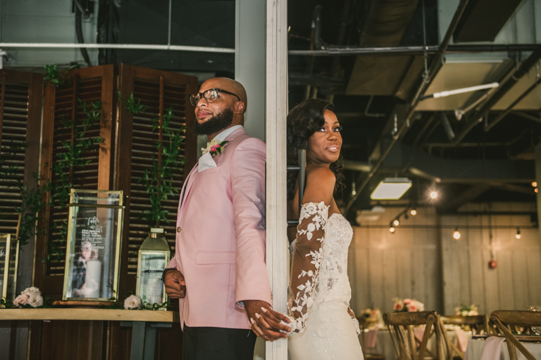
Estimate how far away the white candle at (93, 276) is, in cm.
306.2
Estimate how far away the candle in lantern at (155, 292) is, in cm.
318.8
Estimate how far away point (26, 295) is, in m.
3.020
